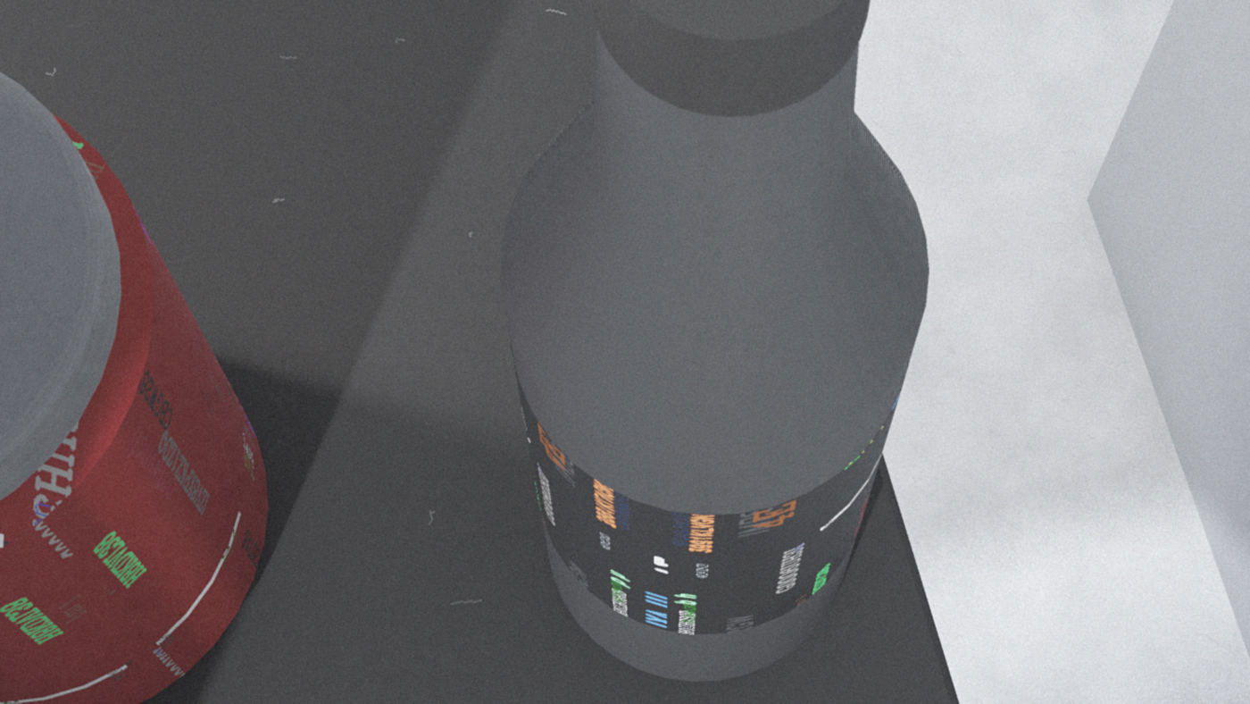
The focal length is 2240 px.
Prompt: Give me the depth of the bottle at (711, 328). Reply in plain English.
Response: 28.0 cm, roughly.

Prompt: Between the spot at pixel (1037, 12) and the spot at pixel (545, 414), how far is it? Reply in plain English.
Response: My estimate is 113.7 cm.

Prompt: Report the depth value at the spot at pixel (508, 693). Reply in plain English.
Response: That's 43.2 cm.

Prompt: How far does the spot at pixel (545, 414) lie from the point of view of this shot? Reply in plain English.
Response: 31.8 cm or so.

Prompt: is the spot at pixel (87, 170) further away than 40 cm from cam
Write 1 for yes and 0 for no.
Response: 0

Prompt: Does the camera see the spot at pixel (980, 133) from a shorter distance than the spot at pixel (36, 364)? Write 1 for yes and 0 for no.
Response: 0

